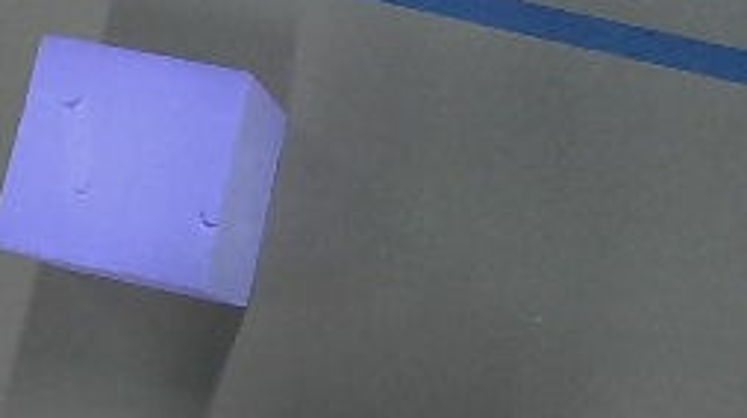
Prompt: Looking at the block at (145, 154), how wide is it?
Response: 0.076 metres or so.

